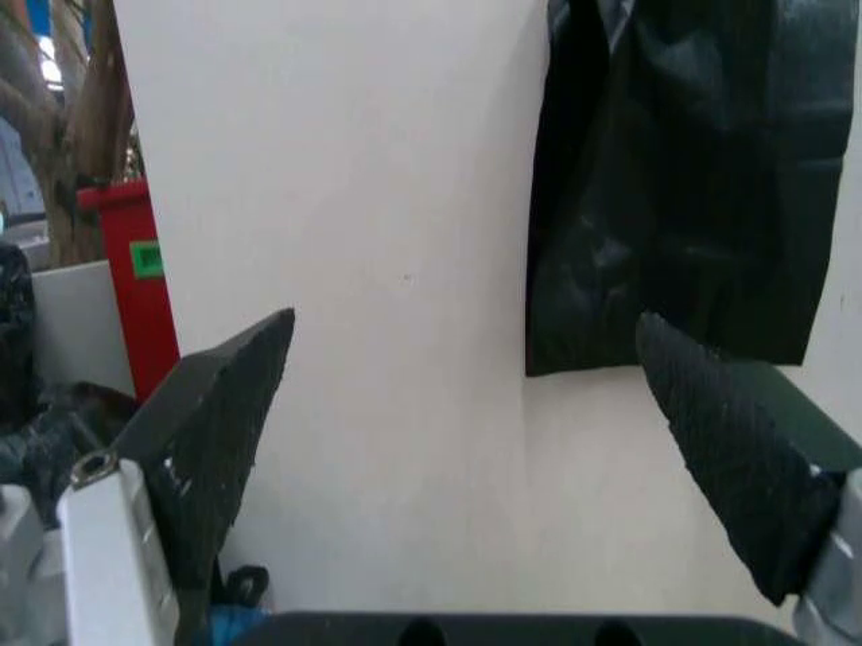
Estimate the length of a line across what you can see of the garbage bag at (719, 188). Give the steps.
Real size ≈ 27.5 cm
Edge pixels: (534, 178), (835, 195)
Size in the image = √((835 − 534)² + (195 − 178)²) = 301 px
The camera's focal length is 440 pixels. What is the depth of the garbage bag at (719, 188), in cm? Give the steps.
Distance from the camera = focal length × real size / size in the image = 440 × 27.5 / 301 = 40.2 cm
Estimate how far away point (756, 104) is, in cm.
38.8
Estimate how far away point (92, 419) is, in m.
0.475
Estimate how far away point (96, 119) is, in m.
0.776
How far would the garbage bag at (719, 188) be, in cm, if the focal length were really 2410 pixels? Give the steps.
Distance from the camera = focal length × real size / size in the image = 2410 × 27.5 / 301 = 220.2 cm
